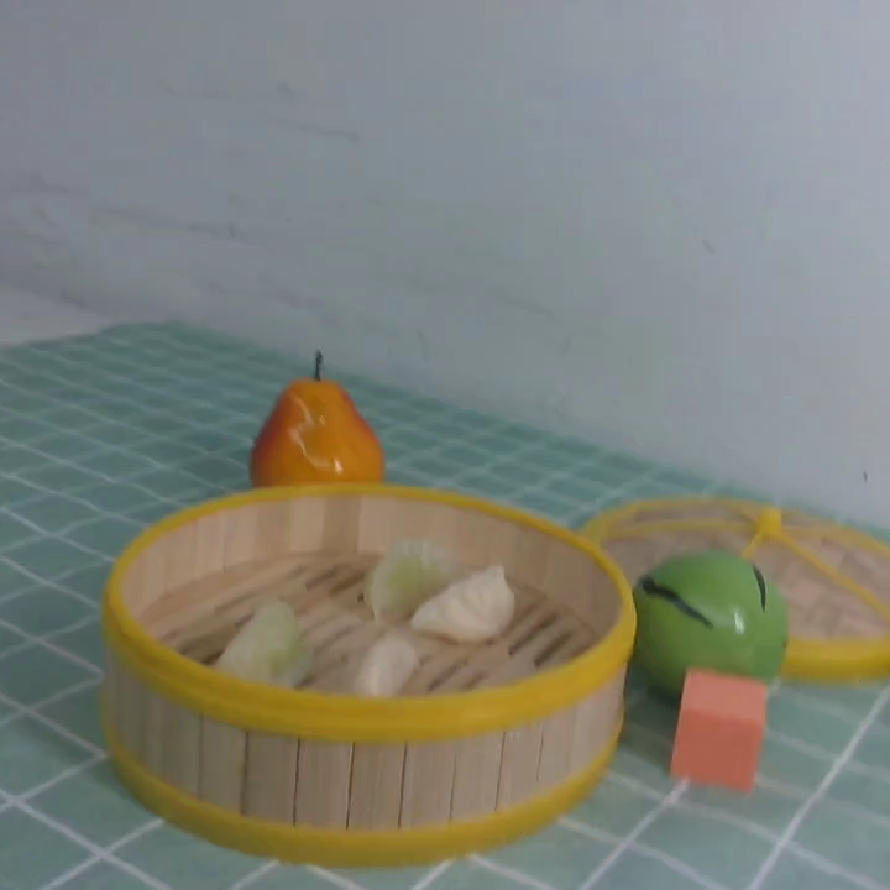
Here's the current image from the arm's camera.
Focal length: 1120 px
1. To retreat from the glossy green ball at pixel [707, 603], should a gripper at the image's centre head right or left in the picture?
left
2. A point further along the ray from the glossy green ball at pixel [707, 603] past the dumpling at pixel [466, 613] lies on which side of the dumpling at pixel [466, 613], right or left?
left
